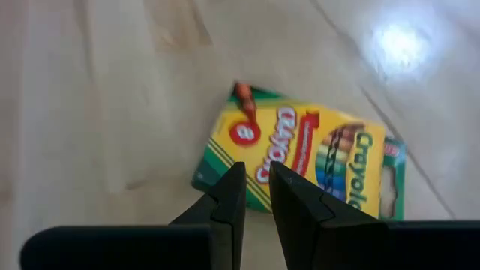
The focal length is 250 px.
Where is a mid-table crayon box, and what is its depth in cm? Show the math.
Location: (327, 143)
Edges: (211, 136), (380, 183)
Span in pixels = √((380 − 211)² + (183 − 136)²) = 175 px
Real span ≈ 9.5 cm
Depth = focal length × real span ÷ span in pixels = 250 × 9.5 ÷ 175 = 13.6 cm
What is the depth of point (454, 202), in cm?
13.5
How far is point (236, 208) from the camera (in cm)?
6.7
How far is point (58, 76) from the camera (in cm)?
16.5
